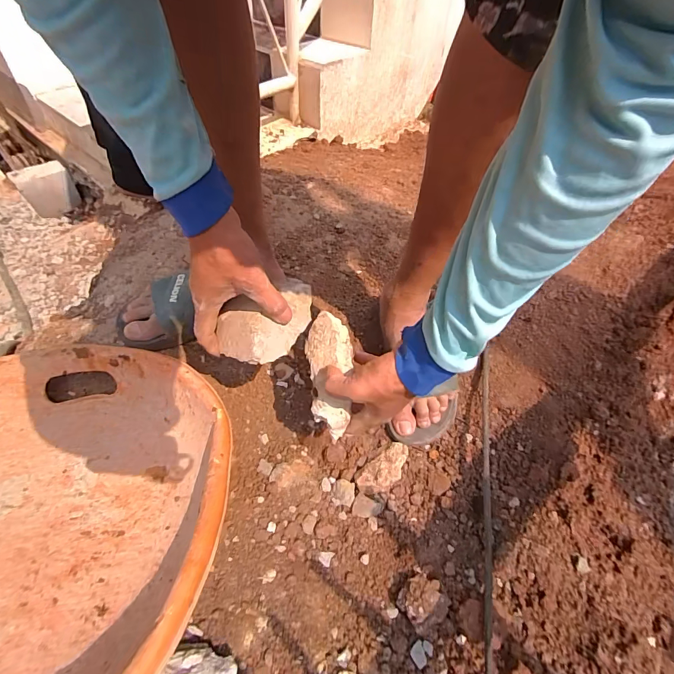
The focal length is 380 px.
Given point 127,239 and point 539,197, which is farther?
point 127,239

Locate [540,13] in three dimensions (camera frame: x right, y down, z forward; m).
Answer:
(0.133, -0.210, 0.245)

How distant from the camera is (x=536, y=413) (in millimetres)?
534

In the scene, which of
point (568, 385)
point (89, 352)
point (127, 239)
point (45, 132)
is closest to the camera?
point (89, 352)

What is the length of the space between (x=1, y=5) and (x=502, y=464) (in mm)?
2110

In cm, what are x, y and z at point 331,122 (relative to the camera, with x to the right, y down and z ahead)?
(-1.9, -80.3, 141.2)

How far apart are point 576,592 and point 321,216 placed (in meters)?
0.741

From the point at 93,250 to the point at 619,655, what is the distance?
142.6cm

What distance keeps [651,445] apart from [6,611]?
0.927m

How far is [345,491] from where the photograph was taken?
482mm

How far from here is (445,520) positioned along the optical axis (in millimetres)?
465

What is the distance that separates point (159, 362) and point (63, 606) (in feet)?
0.825

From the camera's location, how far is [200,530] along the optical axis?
317 mm

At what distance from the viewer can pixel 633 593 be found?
503mm

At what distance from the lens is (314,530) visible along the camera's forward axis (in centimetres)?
44.6

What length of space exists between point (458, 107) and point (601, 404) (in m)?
0.470

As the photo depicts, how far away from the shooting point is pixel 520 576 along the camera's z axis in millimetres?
431

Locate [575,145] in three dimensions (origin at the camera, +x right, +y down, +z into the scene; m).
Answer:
(0.125, -0.100, 0.197)

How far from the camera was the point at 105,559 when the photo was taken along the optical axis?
1.302 ft

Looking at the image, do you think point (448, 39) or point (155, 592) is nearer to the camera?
point (155, 592)

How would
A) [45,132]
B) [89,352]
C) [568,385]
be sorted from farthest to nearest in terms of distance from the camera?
[45,132], [568,385], [89,352]

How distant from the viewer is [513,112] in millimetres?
304

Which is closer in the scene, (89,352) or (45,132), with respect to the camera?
(89,352)
